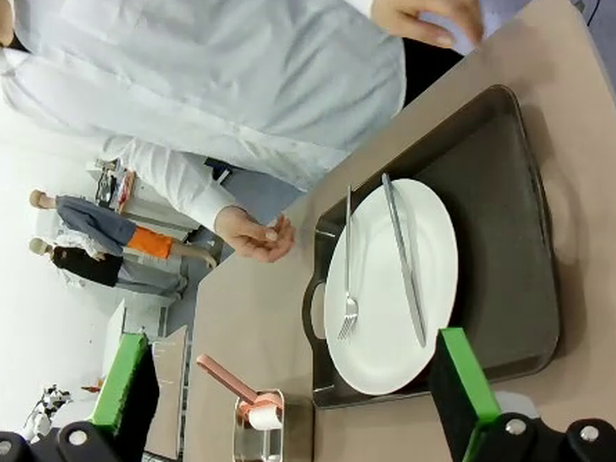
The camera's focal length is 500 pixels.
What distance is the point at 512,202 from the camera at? approx. 18.1 inches
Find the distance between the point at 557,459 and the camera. approx. 3.5 inches
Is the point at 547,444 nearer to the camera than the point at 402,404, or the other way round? the point at 547,444
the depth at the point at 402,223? approx. 23.3 inches
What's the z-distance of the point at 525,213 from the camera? approx. 17.5 inches
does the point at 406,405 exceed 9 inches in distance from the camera yep
